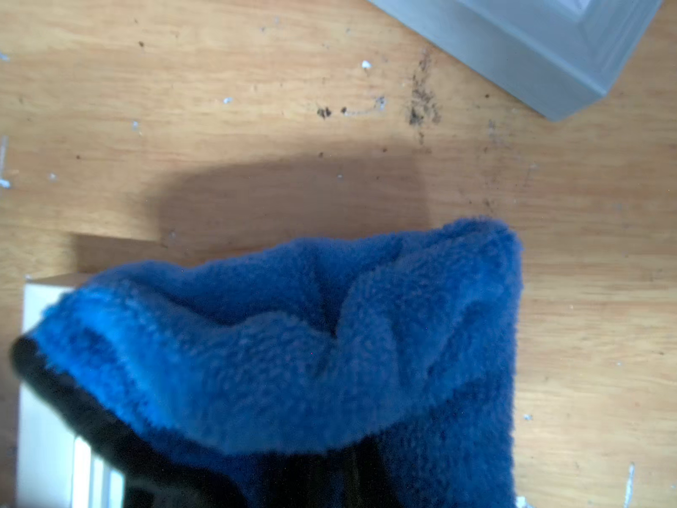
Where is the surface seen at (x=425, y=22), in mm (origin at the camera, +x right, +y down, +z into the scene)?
(30, -75, 102)

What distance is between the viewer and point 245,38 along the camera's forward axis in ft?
0.345

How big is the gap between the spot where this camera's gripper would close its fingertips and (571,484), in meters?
0.108

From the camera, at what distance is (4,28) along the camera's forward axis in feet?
0.325

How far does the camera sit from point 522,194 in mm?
114

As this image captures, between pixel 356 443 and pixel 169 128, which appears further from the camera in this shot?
pixel 169 128

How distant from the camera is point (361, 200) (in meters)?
0.111

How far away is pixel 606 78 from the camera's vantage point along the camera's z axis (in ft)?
0.309

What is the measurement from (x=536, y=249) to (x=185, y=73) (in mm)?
148

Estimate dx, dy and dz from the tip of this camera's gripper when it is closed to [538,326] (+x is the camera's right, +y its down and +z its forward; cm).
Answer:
(8.4, -2.4, 2.2)

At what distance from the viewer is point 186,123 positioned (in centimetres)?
10.6

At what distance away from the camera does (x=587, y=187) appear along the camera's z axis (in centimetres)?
11.5

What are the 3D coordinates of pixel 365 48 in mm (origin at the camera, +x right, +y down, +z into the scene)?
(10, -72, 108)

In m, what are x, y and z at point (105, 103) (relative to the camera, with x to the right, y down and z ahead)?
(-0.091, -0.055, 0.103)

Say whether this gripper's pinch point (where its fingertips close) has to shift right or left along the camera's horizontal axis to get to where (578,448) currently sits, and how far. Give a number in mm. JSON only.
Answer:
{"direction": "right", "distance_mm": 101}

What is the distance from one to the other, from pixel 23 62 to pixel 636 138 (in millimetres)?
235

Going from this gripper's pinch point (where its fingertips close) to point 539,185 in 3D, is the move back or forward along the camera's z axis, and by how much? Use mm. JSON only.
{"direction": "forward", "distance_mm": 19}

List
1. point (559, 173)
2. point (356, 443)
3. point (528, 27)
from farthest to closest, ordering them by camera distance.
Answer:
point (559, 173), point (528, 27), point (356, 443)

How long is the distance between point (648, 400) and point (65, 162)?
24.4cm

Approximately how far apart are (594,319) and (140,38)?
20.2cm

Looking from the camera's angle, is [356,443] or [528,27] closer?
[356,443]

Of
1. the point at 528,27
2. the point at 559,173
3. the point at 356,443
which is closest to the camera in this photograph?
the point at 356,443

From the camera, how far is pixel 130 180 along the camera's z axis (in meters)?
0.105

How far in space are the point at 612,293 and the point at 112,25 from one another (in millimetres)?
215

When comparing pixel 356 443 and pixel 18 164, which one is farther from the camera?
pixel 18 164

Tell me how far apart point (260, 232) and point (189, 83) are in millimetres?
60

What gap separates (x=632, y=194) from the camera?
116 millimetres
